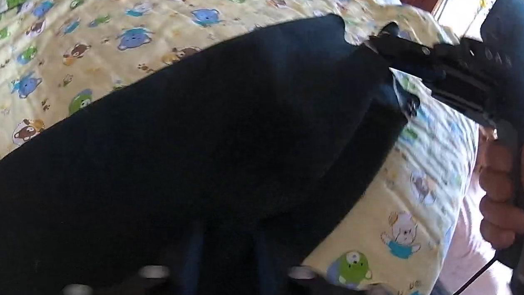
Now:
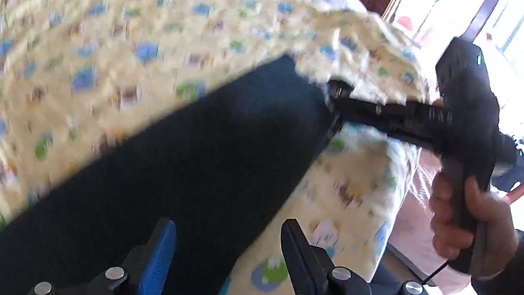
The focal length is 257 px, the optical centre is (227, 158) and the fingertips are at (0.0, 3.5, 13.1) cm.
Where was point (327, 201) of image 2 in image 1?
[405, 192]
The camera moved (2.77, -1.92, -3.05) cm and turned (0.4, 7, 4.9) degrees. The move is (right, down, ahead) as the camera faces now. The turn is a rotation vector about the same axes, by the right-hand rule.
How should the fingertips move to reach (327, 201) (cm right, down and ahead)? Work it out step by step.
Same point in image 1: (405, 192)
Lens distortion: too large to triangulate
Depth ≈ 19.1 cm
Right of the camera ≈ 7.9 cm
Down from the camera ≈ 3.5 cm
From the fingertips = (right, down, depth) − fingertips = (7.9, 3.5, 19.1) − (0.0, 3.5, 13.1) = (7.9, 0.0, 6.0) cm
Between the fingers? no
